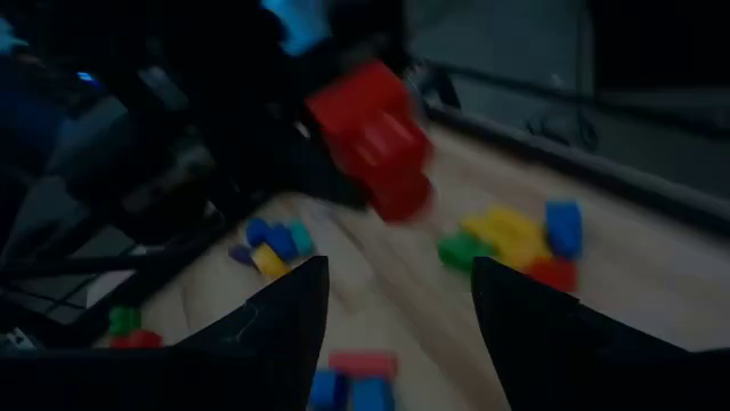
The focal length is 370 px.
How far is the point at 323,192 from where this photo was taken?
0.163 meters

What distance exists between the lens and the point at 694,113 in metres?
1.470

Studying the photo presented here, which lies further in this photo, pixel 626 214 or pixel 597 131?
pixel 597 131

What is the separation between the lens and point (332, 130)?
0.129 m

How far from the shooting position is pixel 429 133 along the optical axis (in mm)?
641

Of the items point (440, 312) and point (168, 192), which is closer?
point (168, 192)

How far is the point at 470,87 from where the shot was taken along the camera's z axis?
222.3 cm

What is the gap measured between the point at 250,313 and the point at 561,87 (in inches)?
84.66

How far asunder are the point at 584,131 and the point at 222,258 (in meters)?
1.604

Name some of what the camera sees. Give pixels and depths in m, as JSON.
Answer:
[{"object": "block", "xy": [371, 136], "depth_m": 0.127}]

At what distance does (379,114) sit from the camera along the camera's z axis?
0.422 feet

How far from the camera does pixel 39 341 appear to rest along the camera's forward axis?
590 mm

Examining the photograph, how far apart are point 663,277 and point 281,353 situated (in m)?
0.410

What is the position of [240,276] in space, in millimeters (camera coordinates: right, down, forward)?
(-208, 111, 602)

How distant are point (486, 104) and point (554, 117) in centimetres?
39.5

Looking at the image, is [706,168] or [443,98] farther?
[706,168]

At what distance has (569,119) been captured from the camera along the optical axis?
1711 millimetres

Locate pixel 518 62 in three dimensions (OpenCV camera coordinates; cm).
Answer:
(88.2, -85.9, 217.3)
